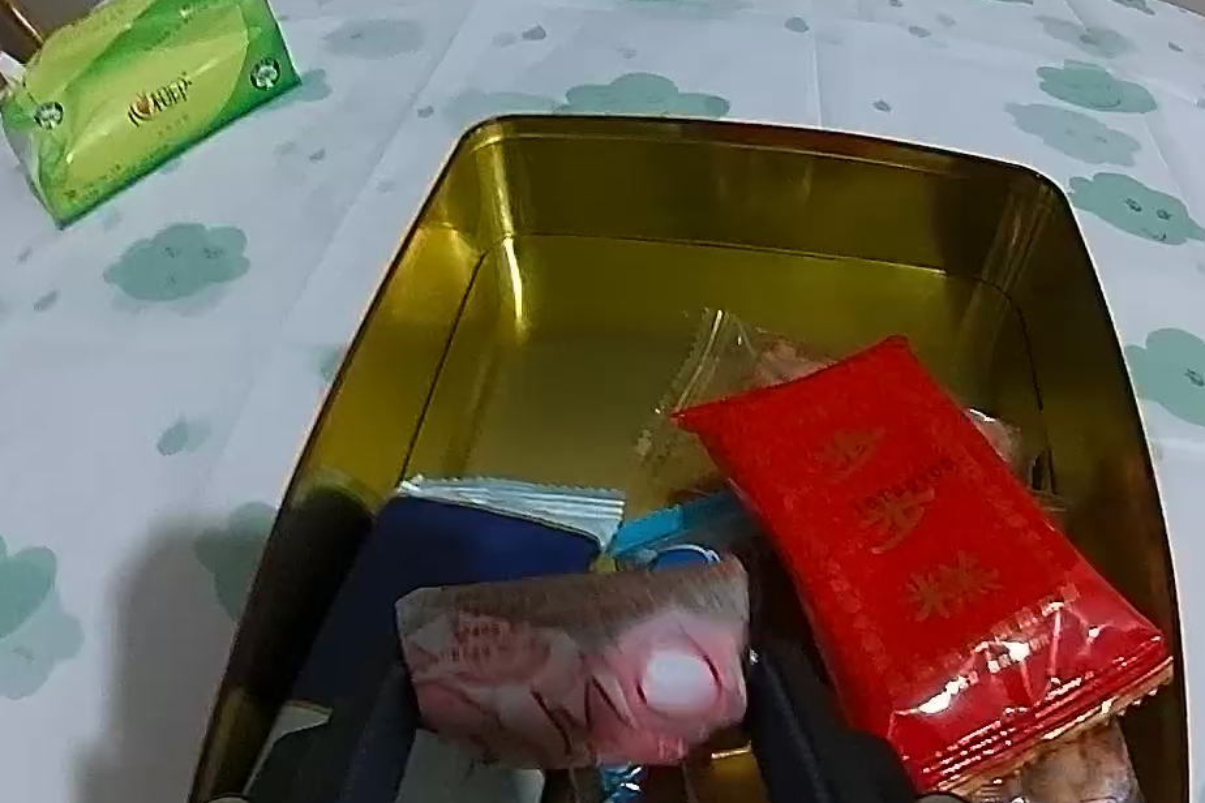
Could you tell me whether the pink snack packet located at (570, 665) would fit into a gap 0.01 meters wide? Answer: No.
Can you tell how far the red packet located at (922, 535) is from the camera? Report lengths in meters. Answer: 0.137 meters.
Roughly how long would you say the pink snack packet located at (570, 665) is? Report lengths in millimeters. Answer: 44 millimeters.
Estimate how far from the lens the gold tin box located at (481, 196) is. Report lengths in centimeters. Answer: 23.0 centimeters.
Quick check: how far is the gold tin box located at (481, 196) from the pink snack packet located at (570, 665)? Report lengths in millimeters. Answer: 168 millimeters.
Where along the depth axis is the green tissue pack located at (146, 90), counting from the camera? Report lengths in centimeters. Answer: 29.2 centimeters.
